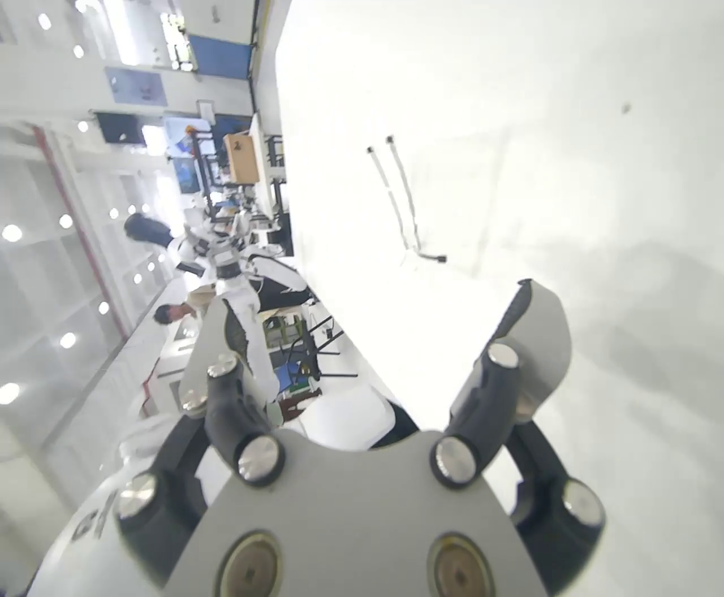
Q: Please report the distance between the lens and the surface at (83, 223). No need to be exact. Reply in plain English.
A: The photo places the surface at (83, 223) at a depth of 378cm.
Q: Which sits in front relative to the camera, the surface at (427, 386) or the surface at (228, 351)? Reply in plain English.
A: Between the surface at (427, 386) and the surface at (228, 351), the one closer to the camera is the surface at (228, 351).
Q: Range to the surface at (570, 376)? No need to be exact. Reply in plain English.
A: The surface at (570, 376) appears at a camera distance of 14cm.
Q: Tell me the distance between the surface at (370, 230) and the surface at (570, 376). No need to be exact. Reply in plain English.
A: Going straight from the surface at (370, 230) to the surface at (570, 376) covers 26cm.
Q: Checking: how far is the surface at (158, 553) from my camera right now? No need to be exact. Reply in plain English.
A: As far as I can tell, the surface at (158, 553) is 5cm from the camera.
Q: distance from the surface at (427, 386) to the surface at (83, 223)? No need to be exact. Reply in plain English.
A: The vector from the surface at (427, 386) to the surface at (83, 223) has a length of 579cm.
